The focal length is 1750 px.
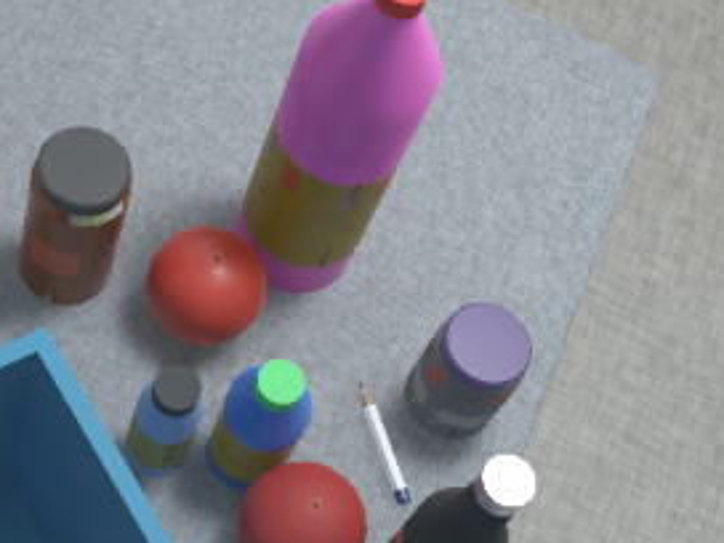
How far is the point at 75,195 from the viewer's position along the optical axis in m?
1.08

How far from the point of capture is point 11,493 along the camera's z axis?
1.13m

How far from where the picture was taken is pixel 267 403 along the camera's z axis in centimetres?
107.8

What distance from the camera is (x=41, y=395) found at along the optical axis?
974mm

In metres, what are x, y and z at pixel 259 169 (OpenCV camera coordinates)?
(-0.069, -0.069, 1.174)

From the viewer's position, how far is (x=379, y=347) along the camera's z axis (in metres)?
1.25

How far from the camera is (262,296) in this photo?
118.2cm

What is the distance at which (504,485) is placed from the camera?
96.3 cm

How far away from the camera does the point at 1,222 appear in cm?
122.0

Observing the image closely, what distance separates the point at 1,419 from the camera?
1.01 m
